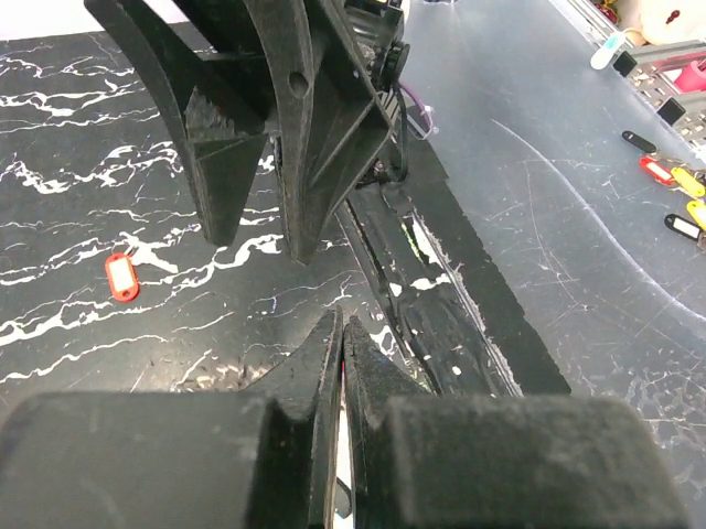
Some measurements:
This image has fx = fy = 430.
What's the camera depth reading for pixel (332, 345)? Use millimetres. No need to be exact. Just the number.
111
For this image, determine the depth of pixel (253, 226). Use millimetres. No need to be exact. Just the number.
435
If I'm looking through this camera, how far away is pixel (193, 147)? Use millimetres. No need to be exact. Just the number.
201
Distance between pixel (193, 147) and pixel (253, 226) please
Use millimetres. No need to be exact. Just the number.
236
Does pixel (153, 148) fall at a range of less than 740mm from the camera?
Yes.
At what distance from the camera does pixel (137, 139) appear? Use millimetres. No need to be exact. Just the number.
470
Which one is deeper in the image, pixel (446, 174) or pixel (263, 114)?
pixel (446, 174)
I'm wondering how far pixel (332, 345) is from pixel (153, 148). Use millimetres. No need to be exact. Just the number.
438
